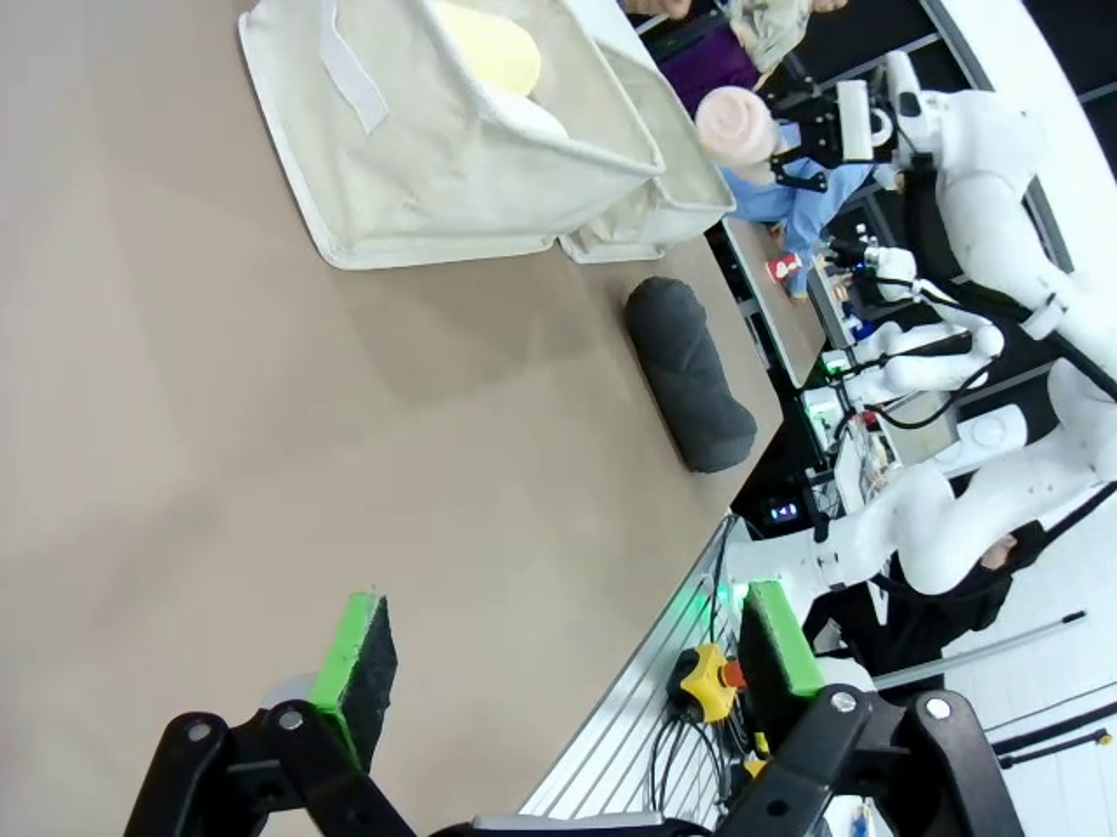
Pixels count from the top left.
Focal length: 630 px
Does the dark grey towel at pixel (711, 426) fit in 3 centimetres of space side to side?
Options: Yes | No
No
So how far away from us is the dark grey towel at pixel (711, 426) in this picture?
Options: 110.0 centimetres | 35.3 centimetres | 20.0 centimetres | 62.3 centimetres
62.3 centimetres
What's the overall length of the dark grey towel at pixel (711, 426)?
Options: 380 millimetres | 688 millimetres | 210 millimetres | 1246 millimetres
210 millimetres
